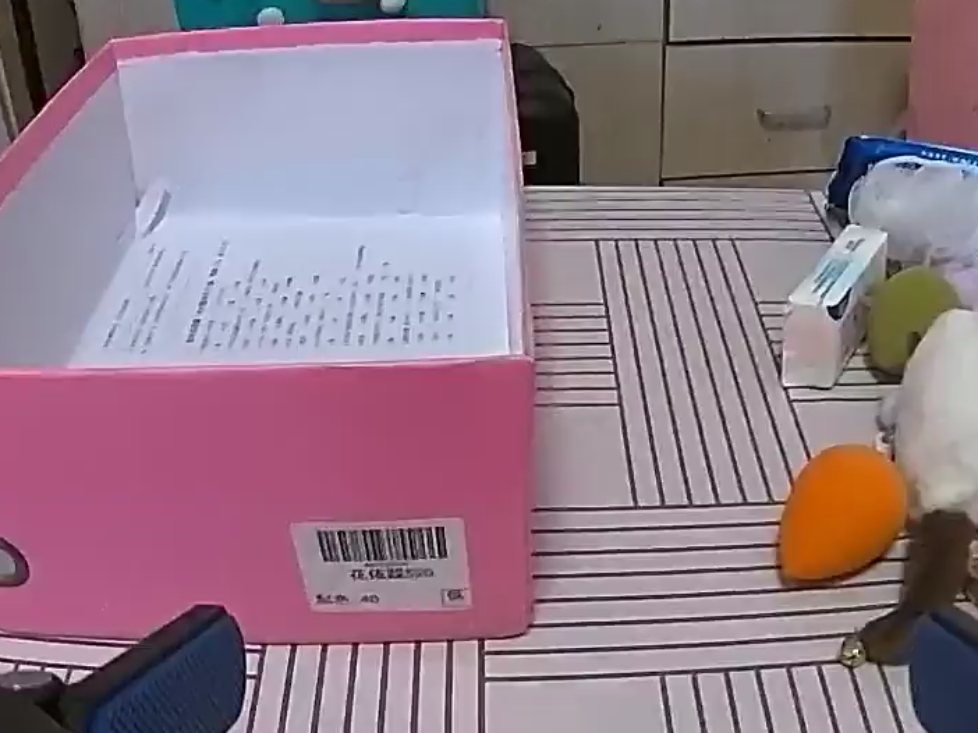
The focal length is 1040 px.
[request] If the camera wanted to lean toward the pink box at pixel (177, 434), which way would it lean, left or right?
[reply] left
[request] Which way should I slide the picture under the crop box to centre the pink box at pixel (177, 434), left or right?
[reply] right
